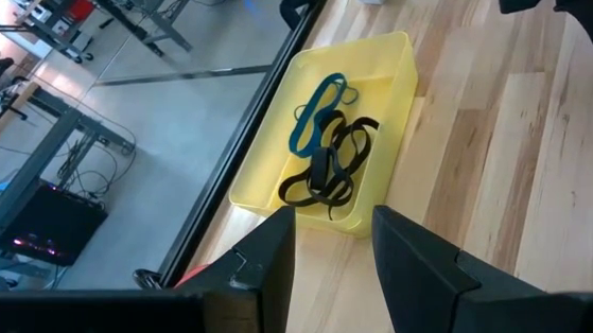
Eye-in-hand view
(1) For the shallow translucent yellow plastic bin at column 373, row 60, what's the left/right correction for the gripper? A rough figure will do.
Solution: To be in line with the shallow translucent yellow plastic bin at column 373, row 60, the fingertips should slide 0.08 metres to the right.
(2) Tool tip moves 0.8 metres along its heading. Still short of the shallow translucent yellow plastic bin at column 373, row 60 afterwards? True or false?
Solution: false
